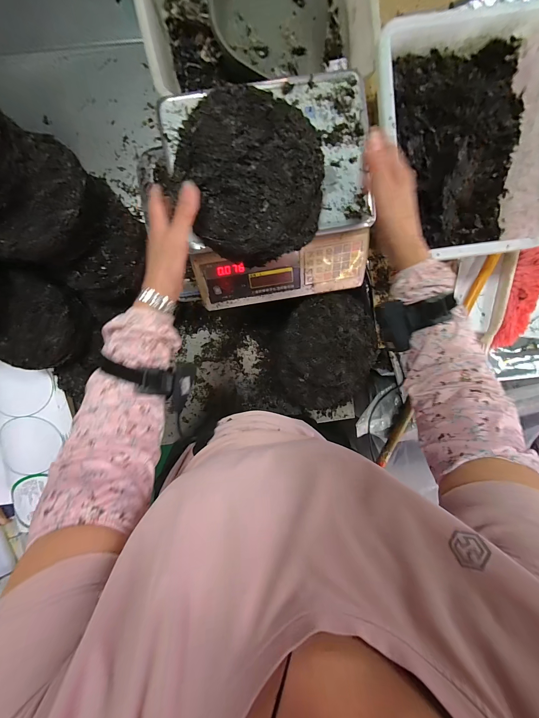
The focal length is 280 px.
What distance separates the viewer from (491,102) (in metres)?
0.450

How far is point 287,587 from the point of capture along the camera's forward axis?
185 millimetres

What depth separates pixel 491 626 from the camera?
163 mm

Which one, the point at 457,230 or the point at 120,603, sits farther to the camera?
the point at 457,230

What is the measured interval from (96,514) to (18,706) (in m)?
0.112

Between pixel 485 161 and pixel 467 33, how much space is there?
0.623ft

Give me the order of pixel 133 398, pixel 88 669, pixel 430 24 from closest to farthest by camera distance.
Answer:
pixel 88 669 → pixel 133 398 → pixel 430 24

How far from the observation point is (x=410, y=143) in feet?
1.561

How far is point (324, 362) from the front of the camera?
586 mm

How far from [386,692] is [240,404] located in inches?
25.63

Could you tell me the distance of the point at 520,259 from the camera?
54.8 cm

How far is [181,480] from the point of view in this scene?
0.291 m

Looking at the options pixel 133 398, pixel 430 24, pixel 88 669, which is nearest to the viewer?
pixel 88 669

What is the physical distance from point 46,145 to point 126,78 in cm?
35.1

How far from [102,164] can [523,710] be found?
1002 mm

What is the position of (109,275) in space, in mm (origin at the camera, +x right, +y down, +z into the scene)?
(-322, -168, 556)

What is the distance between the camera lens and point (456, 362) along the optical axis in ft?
1.115

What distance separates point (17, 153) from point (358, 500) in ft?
2.326

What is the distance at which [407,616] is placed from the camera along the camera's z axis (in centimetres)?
17.0

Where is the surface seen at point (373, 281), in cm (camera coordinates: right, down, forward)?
(22.4, -16.7, 59.5)

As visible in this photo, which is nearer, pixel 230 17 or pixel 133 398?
pixel 133 398

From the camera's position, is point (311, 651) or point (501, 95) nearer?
point (311, 651)

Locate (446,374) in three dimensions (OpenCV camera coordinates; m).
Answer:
(0.223, 0.020, 0.346)
